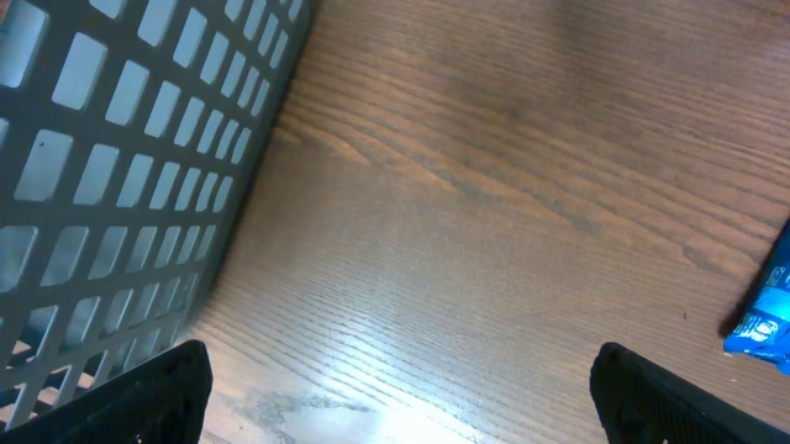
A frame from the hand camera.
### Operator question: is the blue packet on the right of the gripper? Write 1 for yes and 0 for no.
1

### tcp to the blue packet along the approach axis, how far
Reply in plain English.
135 mm ahead.

